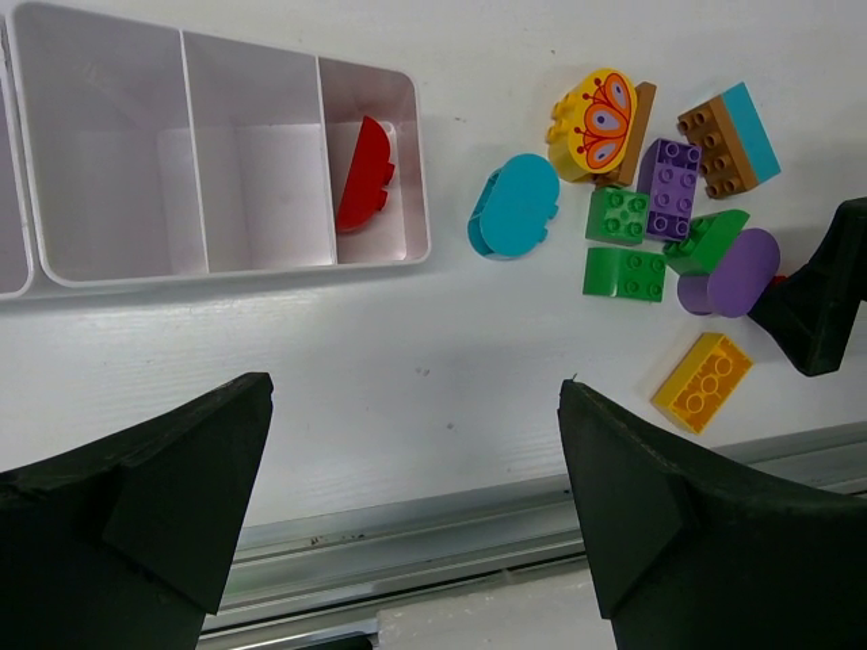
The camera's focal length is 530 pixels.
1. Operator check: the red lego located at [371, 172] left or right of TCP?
left
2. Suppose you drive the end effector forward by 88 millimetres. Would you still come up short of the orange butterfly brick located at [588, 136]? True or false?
true
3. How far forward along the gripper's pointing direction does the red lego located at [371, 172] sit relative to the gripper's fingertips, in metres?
0.170 metres
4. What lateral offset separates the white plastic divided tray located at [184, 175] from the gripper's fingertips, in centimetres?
left by 13.9 centimetres
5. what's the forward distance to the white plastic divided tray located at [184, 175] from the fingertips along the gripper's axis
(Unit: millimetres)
179 millimetres
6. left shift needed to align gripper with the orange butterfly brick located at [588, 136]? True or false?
false
